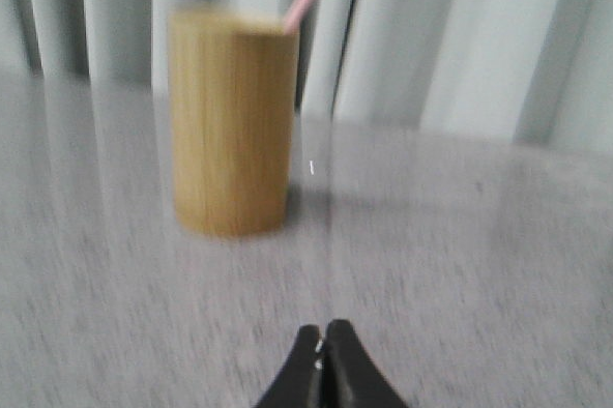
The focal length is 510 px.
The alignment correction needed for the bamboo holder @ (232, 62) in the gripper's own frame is 2.2 in to the left and 2.1 in up.
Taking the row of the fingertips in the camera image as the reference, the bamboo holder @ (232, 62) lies above it.
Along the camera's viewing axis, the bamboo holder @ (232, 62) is 11.4 in out.
